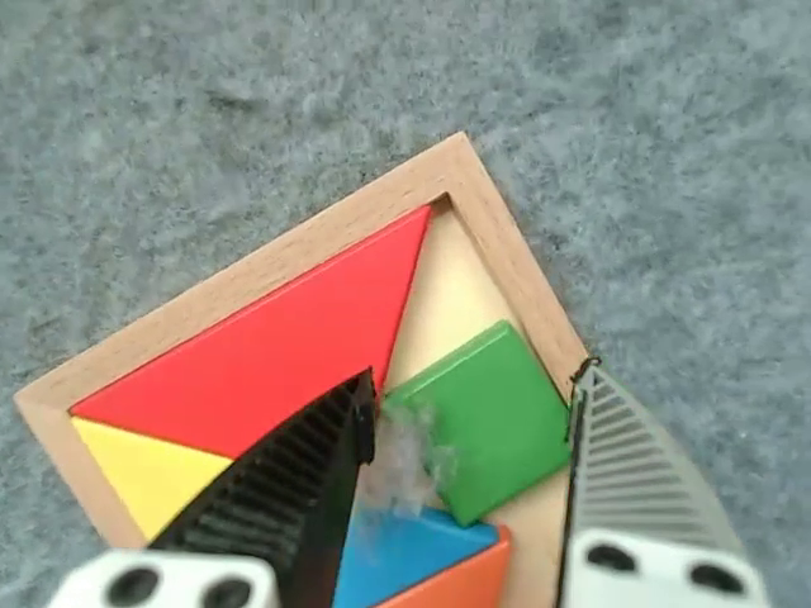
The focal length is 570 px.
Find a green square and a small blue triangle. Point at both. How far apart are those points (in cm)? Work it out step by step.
Green square: at (499, 411), depth ≈ 13.0 cm
Small blue triangle: at (393, 551), depth ≈ 13.3 cm
Offset across the image ≈ 4.1 cm
Depth offset = 13.3 − 13.0 = 0.3 cm
Total distance = √(offset across the image² + depth offset²) = √(4.1² + 0.3²) = 4.1 cm
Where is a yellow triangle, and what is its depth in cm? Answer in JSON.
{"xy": [156, 475], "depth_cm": 13.2}
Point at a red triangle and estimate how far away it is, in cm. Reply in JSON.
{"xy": [223, 386], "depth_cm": 13.0}
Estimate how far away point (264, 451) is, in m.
0.100
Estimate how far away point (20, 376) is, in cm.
14.1
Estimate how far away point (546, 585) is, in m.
0.139
